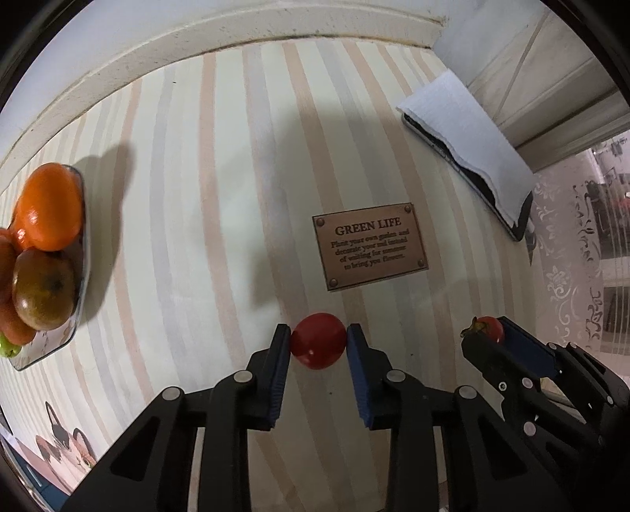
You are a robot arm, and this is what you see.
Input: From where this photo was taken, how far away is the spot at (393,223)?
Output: Approximately 16.0 centimetres.
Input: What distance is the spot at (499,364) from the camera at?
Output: Approximately 8.9 centimetres.
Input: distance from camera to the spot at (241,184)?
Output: Approximately 15.0 centimetres.
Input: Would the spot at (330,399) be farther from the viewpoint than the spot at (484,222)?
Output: Nope.
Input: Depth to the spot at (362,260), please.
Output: Approximately 15.6 centimetres.
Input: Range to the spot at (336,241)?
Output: Approximately 15.4 centimetres.
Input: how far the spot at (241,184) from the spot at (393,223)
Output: Approximately 10.7 centimetres.
